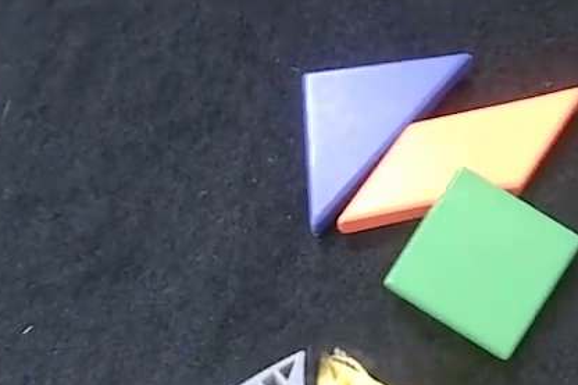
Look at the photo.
Prompt: I'm curious how wide the green square is. I need it in mm.
Response: 35

Prompt: What's the camera depth reading for the green square in mm?
Response: 151

